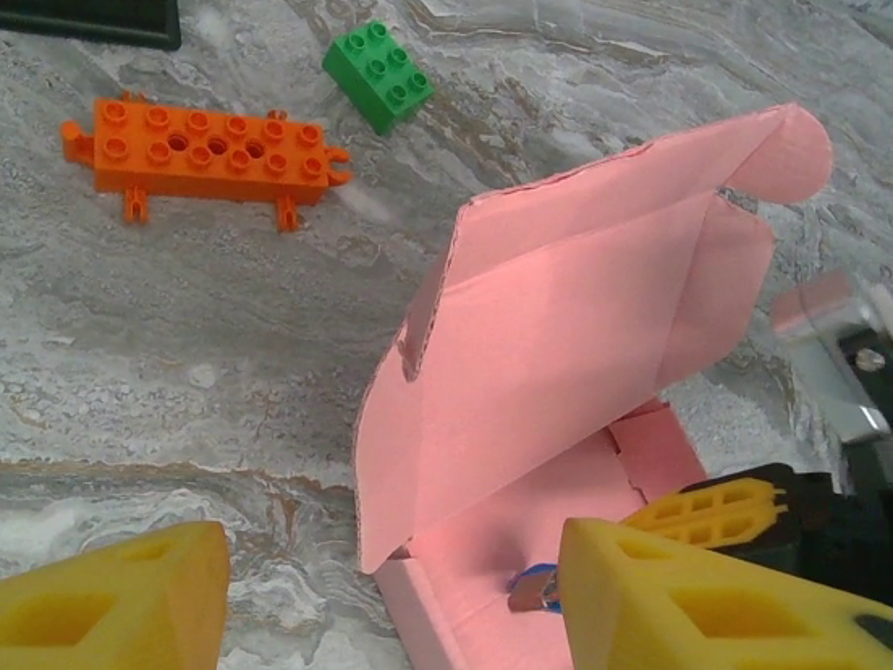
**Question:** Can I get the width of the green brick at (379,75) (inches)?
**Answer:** 2.0 inches

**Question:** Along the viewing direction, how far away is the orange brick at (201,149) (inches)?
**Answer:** 10.3 inches

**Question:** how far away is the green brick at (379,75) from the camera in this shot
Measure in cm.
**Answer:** 30.9 centimetres

